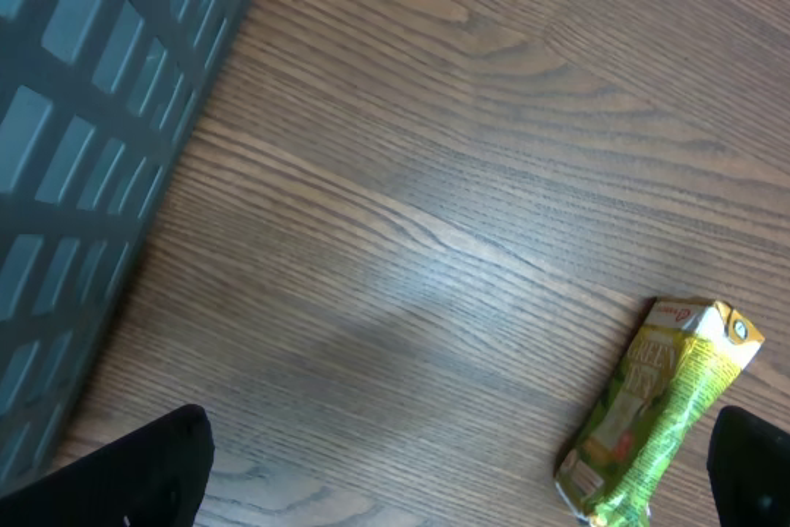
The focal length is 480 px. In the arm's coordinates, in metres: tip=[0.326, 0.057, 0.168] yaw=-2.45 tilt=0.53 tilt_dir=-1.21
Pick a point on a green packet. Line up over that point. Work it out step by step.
Green packet: pixel (695, 344)
Where the gripper would land: (393, 337)
Gap right in the image: about 0.151 m
Gap up in the image: about 0.000 m
Image right, in the arm's axes = (cos(yaw), sin(yaw)) = (cos(-2.45), sin(-2.45)) = (-0.770, -0.638)
Image up, in the arm's axes = (-sin(yaw), cos(yaw)) = (0.638, -0.770)
Move = gap right * image right + gap up * image up = 0.151 * (-0.770, -0.638) + 0.000 * (0.638, -0.770) = (-0.116, -0.096) m
Target = tip + move = (0.326, 0.057) + (-0.116, -0.096) = (0.210, -0.039) m
Distance to move = sqrt((-0.116)^2 + (-0.096)^2) = 0.151 m
Lined up before the move (within 0.02 m)? 0.151 >= 0.02, so no
